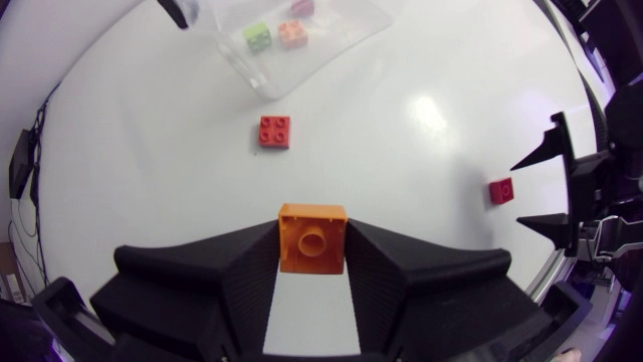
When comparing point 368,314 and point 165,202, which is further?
point 165,202

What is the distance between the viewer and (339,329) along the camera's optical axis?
22.1 cm

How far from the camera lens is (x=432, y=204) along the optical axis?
0.242 meters

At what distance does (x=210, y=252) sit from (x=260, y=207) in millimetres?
193

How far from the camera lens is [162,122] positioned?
256 mm

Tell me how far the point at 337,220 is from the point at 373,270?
36 millimetres

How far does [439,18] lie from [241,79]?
1.109ft

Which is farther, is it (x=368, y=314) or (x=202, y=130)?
(x=202, y=130)

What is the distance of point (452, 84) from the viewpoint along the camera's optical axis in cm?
26.5

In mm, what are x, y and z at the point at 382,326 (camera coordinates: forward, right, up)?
(49, 19, -45)

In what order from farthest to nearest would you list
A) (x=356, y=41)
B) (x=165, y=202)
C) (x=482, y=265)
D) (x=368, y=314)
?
(x=356, y=41) → (x=165, y=202) → (x=368, y=314) → (x=482, y=265)

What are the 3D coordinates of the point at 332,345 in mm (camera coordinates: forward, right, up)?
(217, 25, -226)

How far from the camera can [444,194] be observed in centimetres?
24.4

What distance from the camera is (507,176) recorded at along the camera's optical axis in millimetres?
247

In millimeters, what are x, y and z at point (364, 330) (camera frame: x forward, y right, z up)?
(64, 18, -59)

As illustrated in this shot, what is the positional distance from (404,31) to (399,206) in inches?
9.86

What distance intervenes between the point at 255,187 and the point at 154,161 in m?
0.148

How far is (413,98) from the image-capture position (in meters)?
0.261

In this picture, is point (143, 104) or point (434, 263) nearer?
point (434, 263)

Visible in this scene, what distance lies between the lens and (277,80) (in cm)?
26.3

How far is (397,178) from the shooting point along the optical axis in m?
0.247

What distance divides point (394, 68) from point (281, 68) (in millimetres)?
146

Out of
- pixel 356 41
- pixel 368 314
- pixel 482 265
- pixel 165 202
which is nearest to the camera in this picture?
pixel 482 265
